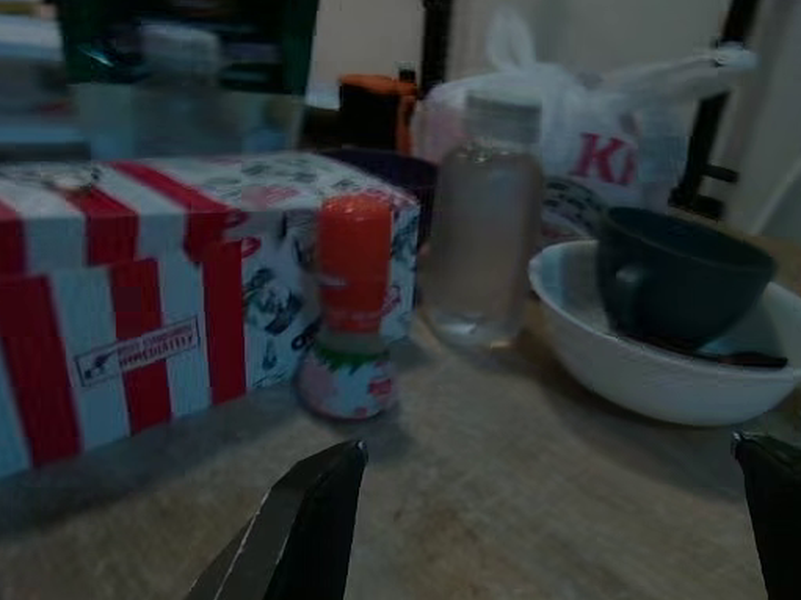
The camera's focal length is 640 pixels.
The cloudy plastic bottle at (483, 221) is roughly 7 cm across.
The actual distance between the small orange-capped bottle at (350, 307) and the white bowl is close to 17 cm.
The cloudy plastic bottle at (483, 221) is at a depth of 37 cm.
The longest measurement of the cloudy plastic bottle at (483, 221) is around 15 cm.
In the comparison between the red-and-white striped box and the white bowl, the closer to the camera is the red-and-white striped box.
